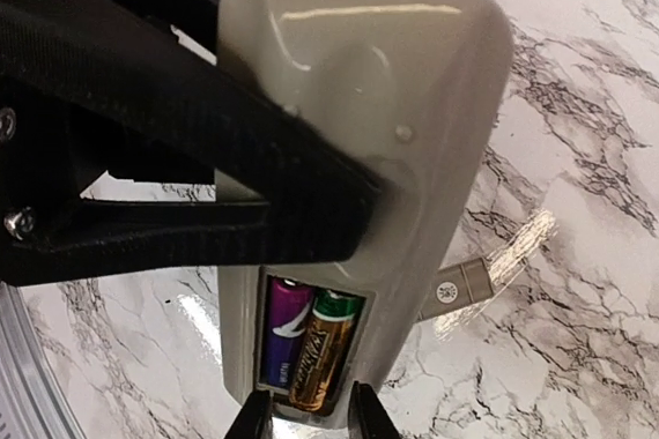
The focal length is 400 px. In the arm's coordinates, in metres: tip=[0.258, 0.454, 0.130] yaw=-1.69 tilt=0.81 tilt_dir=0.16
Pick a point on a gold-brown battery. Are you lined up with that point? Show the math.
Gold-brown battery: at (335, 311)
Spot straight below the gripper: (316, 399)
Error right in the image ≈ 0.009 m
Error up in the image ≈ 0.023 m
Image right, in the arm's axes = (cos(yaw), sin(yaw)) = (cos(-1.69), sin(-1.69)) = (-0.119, -0.993)
Image up, in the arm's axes = (-sin(yaw), cos(yaw)) = (0.993, -0.119)
Move = error right × image right + error up × image up = 0.009 × (-0.119, -0.993) + 0.023 × (0.993, -0.119) = (0.022, -0.012) m
New position = tip + move = (0.258, 0.454) + (0.022, -0.012) = (0.280, 0.442) m
Distance to move = √(0.022² + (-0.012)²) = 0.025 m
Lined up (within 0.02 m)? 0.025 ≥ 0.02, so no
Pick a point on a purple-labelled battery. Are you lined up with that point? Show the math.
Purple-labelled battery: at (289, 298)
Spot straight below the gripper: (316, 399)
Error right in the image ≈ 0.000 m
Error up in the image ≈ 0.026 m
Image right, in the arm's axes = (cos(yaw), sin(yaw)) = (cos(-1.69), sin(-1.69)) = (-0.119, -0.993)
Image up, in the arm's axes = (-sin(yaw), cos(yaw)) = (0.993, -0.119)
Move = error right × image right + error up × image up = 0.000 × (-0.119, -0.993) + 0.026 × (0.993, -0.119) = (0.026, -0.003) m
New position = tip + move = (0.258, 0.454) + (0.026, -0.003) = (0.284, 0.451) m
Distance to move = √(0.026² + (-0.003)²) = 0.026 m
Lined up (within 0.02 m)? 0.026 ≥ 0.02, so no
